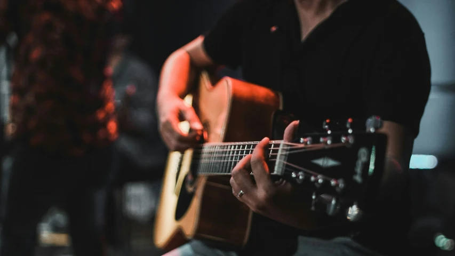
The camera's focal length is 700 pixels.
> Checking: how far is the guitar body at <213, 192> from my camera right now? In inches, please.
75.6 in
